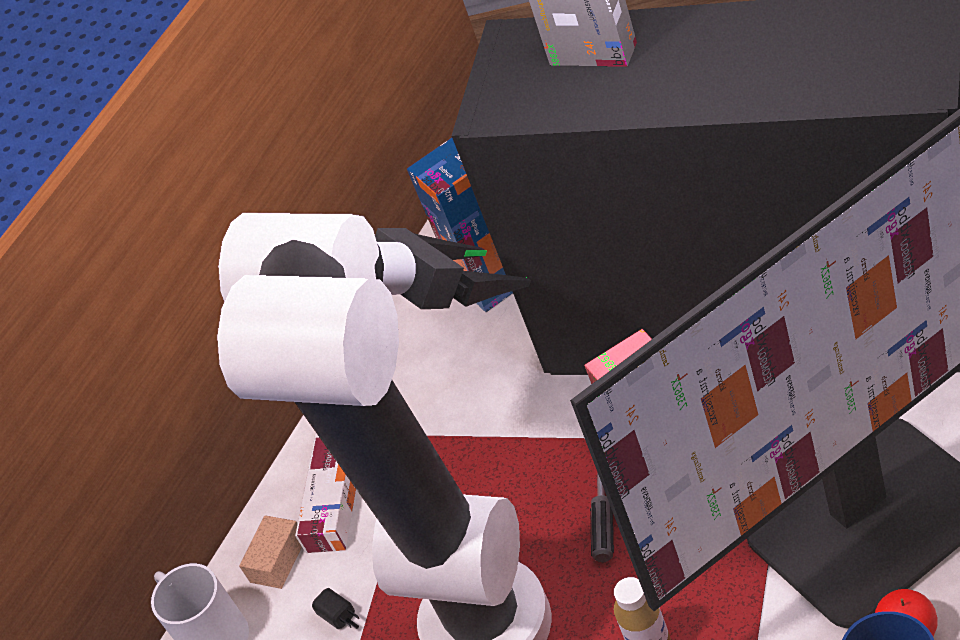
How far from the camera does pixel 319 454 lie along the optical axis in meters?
2.069

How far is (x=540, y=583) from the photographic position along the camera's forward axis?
191.2cm

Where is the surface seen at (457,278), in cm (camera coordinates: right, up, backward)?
(-2.2, 4.1, -178.0)

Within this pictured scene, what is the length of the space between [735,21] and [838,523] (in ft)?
1.718

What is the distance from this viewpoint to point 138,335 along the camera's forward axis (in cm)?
203.4

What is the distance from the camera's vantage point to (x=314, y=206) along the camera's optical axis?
2.284 m

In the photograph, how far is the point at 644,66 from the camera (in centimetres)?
181.6

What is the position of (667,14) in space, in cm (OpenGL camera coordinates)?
(19.4, 31.6, -185.9)

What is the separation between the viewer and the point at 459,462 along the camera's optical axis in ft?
6.723

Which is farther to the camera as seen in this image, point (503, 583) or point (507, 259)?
point (507, 259)

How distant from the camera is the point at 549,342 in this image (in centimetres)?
205.3

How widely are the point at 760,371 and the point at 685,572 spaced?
0.225 m

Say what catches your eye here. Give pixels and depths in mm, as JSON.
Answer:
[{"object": "screwdriver", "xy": [601, 526], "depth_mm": 1909}, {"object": "bottle", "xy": [637, 613], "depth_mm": 1758}]

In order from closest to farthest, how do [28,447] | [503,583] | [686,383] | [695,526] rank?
[686,383] < [695,526] < [503,583] < [28,447]

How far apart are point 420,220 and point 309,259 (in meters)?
0.940

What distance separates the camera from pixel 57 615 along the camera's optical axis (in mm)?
2003

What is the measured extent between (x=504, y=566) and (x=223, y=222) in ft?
1.978

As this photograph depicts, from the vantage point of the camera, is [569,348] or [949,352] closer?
[949,352]
